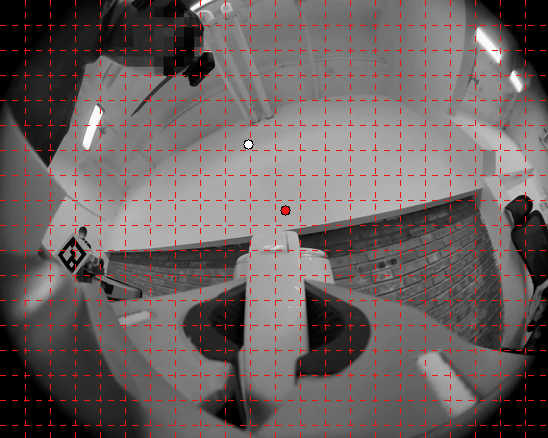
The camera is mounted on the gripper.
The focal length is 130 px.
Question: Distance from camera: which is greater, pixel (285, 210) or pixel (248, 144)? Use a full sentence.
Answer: When pixel (285, 210) and pixel (248, 144) are compared by camera distance, the farther is pixel (248, 144).

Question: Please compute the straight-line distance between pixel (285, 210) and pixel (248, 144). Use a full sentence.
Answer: distance from pixel (285, 210) to pixel (248, 144) is roughly 81.2 centimetres

